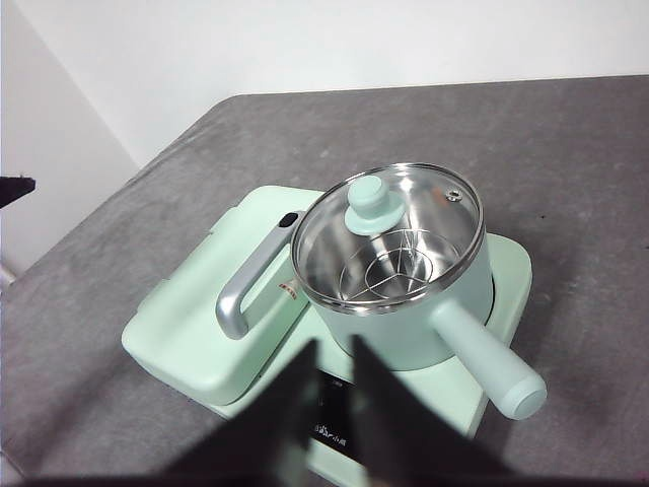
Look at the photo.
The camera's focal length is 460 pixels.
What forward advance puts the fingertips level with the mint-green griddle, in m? Approximately 0.270 meters.
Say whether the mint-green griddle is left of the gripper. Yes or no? Yes
